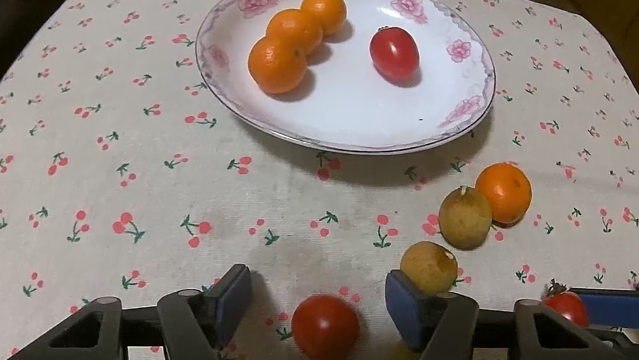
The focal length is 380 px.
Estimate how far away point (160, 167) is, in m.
0.20
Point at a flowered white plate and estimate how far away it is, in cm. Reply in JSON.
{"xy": [468, 112], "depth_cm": 19.6}
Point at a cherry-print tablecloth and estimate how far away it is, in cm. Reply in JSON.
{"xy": [85, 172], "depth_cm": 18.8}
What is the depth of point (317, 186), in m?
0.20
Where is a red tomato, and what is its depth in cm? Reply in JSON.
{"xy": [325, 327], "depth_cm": 14.3}
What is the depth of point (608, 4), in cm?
62.8
